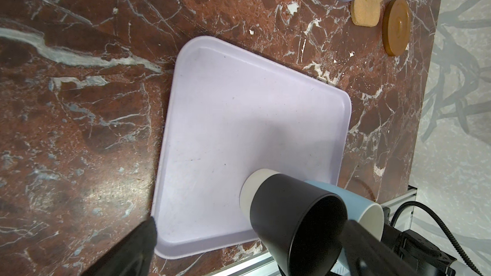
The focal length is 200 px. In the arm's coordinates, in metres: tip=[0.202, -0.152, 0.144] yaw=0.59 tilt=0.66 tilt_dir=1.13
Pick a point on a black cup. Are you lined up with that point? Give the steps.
Black cup: pixel (290, 218)
Where the gripper would land if lowered vertically: (175, 155)
Offset right in the picture ≈ 0.077 m
Offset up in the picture ≈ -0.045 m
Picture right, in the arm's axes = (cos(yaw), sin(yaw)) = (cos(0.59), sin(0.59)) = (0.831, 0.556)
Picture up, in the arm's axes = (-sin(yaw), cos(yaw)) = (-0.556, 0.831)
Move = offset right × picture right + offset up × picture up = 0.077 × (0.831, 0.556) + (-0.045) × (-0.556, 0.831) = (0.089, 0.005) m
Goal = tip + move = (0.202, -0.152) + (0.089, 0.005) = (0.291, -0.147) m
Length of the move = √(0.089² + 0.005²) = 0.089 m
Lined up (within 0.02 m)? 0.089 ≥ 0.02, so no
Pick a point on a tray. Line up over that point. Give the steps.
Tray: pixel (227, 112)
Where the gripper would land if lowered vertically: (175, 155)
Offset right in the picture ≈ 0.061 m
Offset up in the picture ≈ 0.040 m
Picture right, in the arm's axes = (cos(yaw), sin(yaw)) = (cos(0.59), sin(0.59)) = (0.831, 0.556)
Picture up, in the arm's axes = (-sin(yaw), cos(yaw)) = (-0.556, 0.831)
Move = offset right × picture right + offset up × picture up = 0.061 × (0.831, 0.556) + 0.040 × (-0.556, 0.831) = (0.028, 0.067) m
Goal = tip + move = (0.202, -0.152) + (0.028, 0.067) = (0.230, -0.085) m
Length of the move = √(0.028² + 0.067²) = 0.073 m
Already lined up (within 0.02 m)? 0.073 ≥ 0.02, so no
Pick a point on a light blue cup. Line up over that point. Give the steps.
Light blue cup: pixel (360, 205)
Where the gripper would land if lowered vertically: (175, 155)
Offset right in the picture ≈ 0.187 m
Offset up in the picture ≈ -0.066 m
Picture right, in the arm's axes = (cos(yaw), sin(yaw)) = (cos(0.59), sin(0.59)) = (0.831, 0.556)
Picture up, in the arm's axes = (-sin(yaw), cos(yaw)) = (-0.556, 0.831)
Move = offset right × picture right + offset up × picture up = 0.187 × (0.831, 0.556) + (-0.066) × (-0.556, 0.831) = (0.192, 0.049) m
Goal = tip + move = (0.202, -0.152) + (0.192, 0.049) = (0.394, -0.103) m
Length of the move = √(0.192² + 0.049²) = 0.198 m
Already lined up (within 0.02 m)? 0.198 ≥ 0.02, so no
